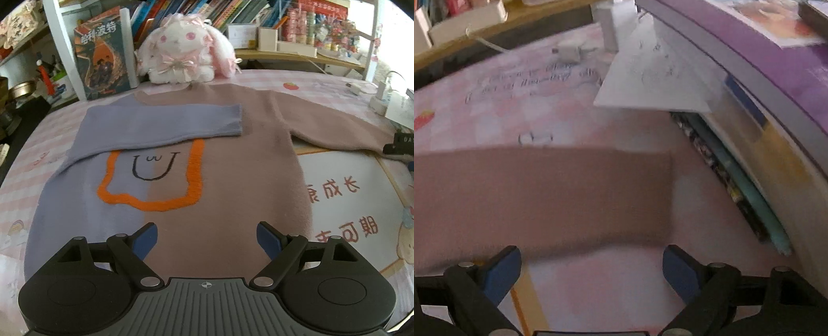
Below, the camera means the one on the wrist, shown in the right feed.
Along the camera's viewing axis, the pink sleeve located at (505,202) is 18.7 cm out.
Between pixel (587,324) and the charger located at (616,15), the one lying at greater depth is the charger located at (616,15).
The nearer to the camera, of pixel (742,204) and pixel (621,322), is pixel (621,322).
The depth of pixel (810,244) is 7.9 cm.
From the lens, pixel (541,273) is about 15.5 cm away.
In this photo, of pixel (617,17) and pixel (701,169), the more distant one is pixel (617,17).
